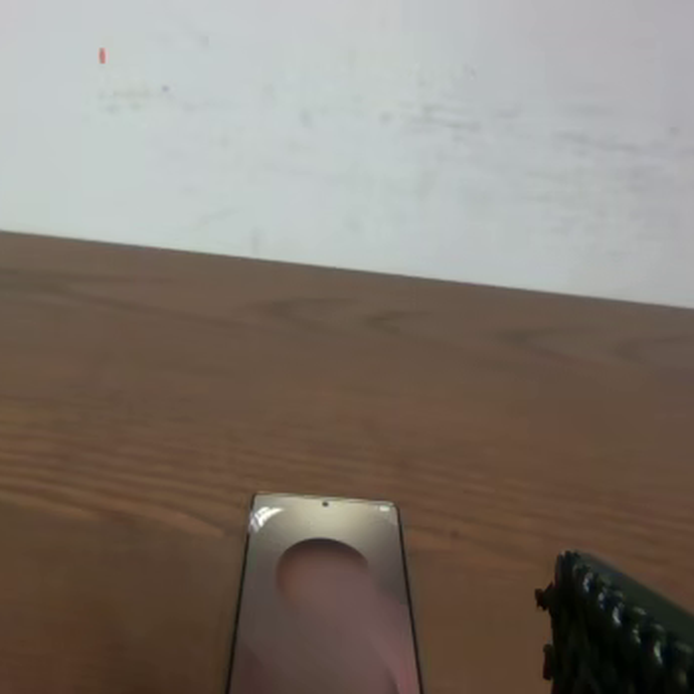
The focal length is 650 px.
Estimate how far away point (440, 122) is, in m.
0.54
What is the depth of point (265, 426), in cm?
39.8
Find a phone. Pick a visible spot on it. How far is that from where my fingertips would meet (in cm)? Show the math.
Where the fingertips would meet: at (271, 587), depth ≈ 9.5 cm
Phone: at (323, 663), depth ≈ 26.7 cm
Ahead = object depth - fingertip depth = 26.7 - 9.5 = 17.2 cm
Right of the fingertips ≈ 2.0 cm
Down from the fingertips ≈ 9.3 cm
Total distance = sqrt(ahead^2 + right^2 + down^2) = sqrt(17.2^2 + 2.0^2 + 9.3^2) = 19.7 cm
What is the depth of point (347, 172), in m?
0.57
